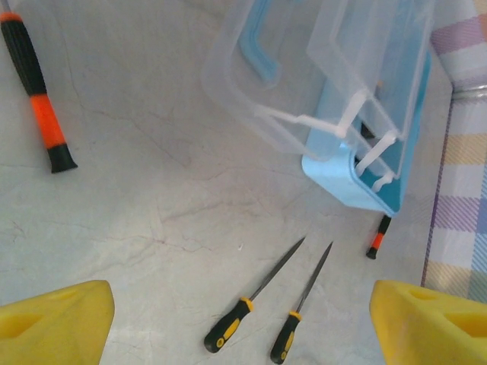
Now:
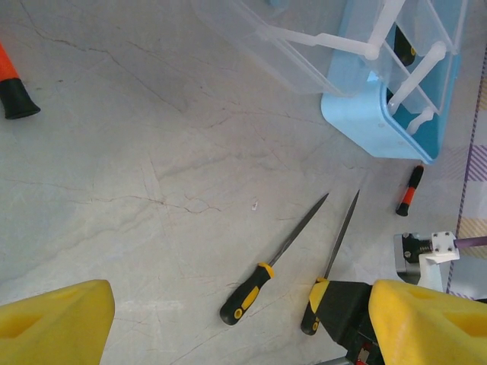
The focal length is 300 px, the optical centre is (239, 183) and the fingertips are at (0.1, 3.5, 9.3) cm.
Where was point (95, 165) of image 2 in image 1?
[113, 210]
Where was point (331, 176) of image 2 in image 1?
[308, 222]
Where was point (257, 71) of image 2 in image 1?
[249, 135]
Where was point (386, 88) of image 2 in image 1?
[353, 156]
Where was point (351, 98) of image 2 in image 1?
[326, 161]
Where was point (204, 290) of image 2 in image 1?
[192, 320]
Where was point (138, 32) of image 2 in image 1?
[156, 104]
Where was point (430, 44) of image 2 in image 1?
[383, 132]
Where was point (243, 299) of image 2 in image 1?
[225, 329]
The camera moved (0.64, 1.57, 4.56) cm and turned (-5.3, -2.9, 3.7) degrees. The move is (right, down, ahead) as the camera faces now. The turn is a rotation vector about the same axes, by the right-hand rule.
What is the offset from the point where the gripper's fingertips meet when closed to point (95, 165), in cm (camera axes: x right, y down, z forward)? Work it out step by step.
In image 1: (113, 210)
Lens distortion: small
With the camera's turn undone = (113, 210) rotated by (5.3, 2.9, -3.7) degrees = (132, 189)
Shift in x = 132 − 95 = 37 px
Pixels from centre = 132 − 239 = -107 px
Depth = (focal length × move right − pixels from centre × move ahead) / shift = (300 × 0.64 − (-107) × 4.56) / 37 = (192 − (-487.92)) / 37 = 679.92 / 37 = 18.4 cm
Right of the camera = (x − centre x) × depth / focal length = (95 − 239) × 18.4 / 300 = -8.8 cm
Down from the camera = (y − centre y) × depth / focal length = (165 − 183) × 18.4 / 300 = -1.1 cm
From the fingertips = (right, down, depth) − fingertips = (-8.8, -1.1, 18.4) − (0.1, 3.5, 9.3) = (-8.9, -4.6, 9.1) cm
Between the fingers? no
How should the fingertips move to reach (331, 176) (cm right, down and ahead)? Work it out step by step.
In image 1: (308, 222)
Lens distortion: small, but the point shifts too little to triangulate reliably
Depth by eye ≈ 33.6 cm
Right of the camera = (x − centre x) × depth / focal length = (331 − 239) × 33.6 / 300 = 10.3 cm
Down from the camera = (y − centre y) × depth / focal length = (176 − 183) × 33.6 / 300 = -0.8 cm
From the fingertips = (right, down, depth) − fingertips = (10.3, -0.8, 33.6) − (0.1, 3.5, 9.3) = (10.2, -4.3, 24.3) cm
Between the fingers? no
